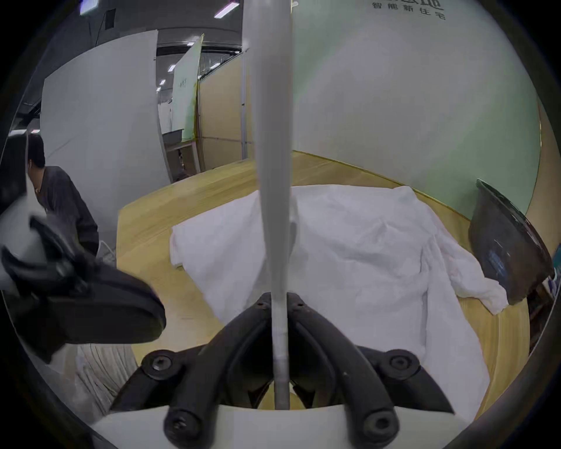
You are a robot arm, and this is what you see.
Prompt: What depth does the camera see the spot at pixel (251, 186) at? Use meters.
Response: Depth: 0.437 meters.

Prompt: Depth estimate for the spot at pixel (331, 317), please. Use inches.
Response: I'd say 6.2 inches.

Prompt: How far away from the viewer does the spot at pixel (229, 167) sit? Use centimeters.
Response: Depth: 57.5 centimeters.

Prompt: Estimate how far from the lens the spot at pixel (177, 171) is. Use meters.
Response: It's about 1.910 meters away.

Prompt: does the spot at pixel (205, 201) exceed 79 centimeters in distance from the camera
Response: Nope

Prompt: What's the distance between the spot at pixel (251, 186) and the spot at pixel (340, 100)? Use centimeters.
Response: Roughly 49.7 centimeters in a straight line.

